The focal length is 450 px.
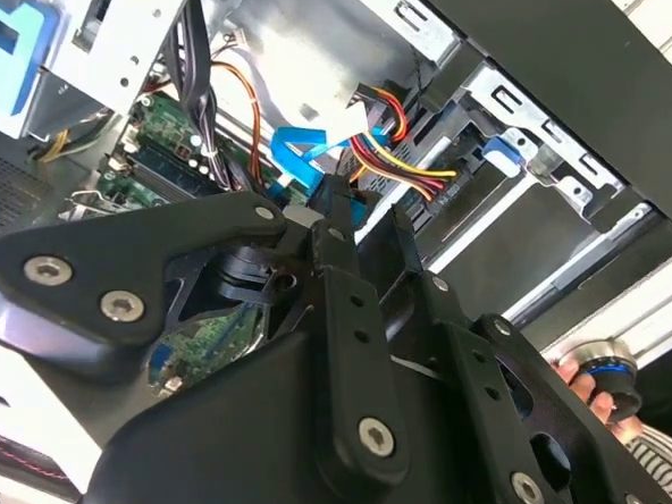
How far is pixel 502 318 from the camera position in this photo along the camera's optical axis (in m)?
0.124

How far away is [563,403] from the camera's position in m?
0.099

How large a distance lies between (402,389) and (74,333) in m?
0.055

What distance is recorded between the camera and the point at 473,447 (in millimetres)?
73

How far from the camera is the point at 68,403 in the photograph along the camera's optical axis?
0.061 m

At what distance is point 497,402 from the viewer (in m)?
0.082

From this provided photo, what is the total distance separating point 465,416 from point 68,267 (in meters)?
0.069

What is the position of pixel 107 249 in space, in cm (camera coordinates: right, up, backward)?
(-3.8, 0.0, -7.5)

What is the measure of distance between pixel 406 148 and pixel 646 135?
0.106 metres

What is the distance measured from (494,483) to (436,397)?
22mm

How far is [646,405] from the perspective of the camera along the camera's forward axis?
730 mm

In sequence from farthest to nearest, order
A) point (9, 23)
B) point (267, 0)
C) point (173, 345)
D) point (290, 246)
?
1. point (173, 345)
2. point (267, 0)
3. point (9, 23)
4. point (290, 246)

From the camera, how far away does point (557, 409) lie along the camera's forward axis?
0.099 m

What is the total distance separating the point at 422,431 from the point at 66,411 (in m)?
0.055

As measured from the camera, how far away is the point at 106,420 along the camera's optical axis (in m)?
0.062

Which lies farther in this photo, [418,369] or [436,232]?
[436,232]

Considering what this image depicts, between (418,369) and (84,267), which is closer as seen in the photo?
(84,267)

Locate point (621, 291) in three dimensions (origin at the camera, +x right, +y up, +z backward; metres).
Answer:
(0.128, -0.018, -0.202)

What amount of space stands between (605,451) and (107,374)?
9.0 centimetres

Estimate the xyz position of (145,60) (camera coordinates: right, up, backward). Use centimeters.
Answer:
(-7.2, 7.3, -16.8)

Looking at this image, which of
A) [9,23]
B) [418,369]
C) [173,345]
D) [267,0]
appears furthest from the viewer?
[173,345]

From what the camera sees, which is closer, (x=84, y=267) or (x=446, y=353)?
(x=84, y=267)

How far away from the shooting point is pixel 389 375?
76 mm
